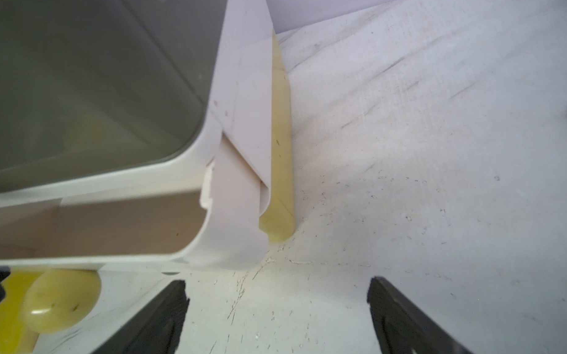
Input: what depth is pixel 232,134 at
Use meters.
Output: Approximately 0.09 m.
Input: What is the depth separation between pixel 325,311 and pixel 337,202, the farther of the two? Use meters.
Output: Approximately 0.03 m.
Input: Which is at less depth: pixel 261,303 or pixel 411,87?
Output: Pixel 261,303.
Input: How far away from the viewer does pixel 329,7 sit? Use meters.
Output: Approximately 0.32 m.
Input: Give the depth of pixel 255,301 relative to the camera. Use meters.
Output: Approximately 0.18 m.
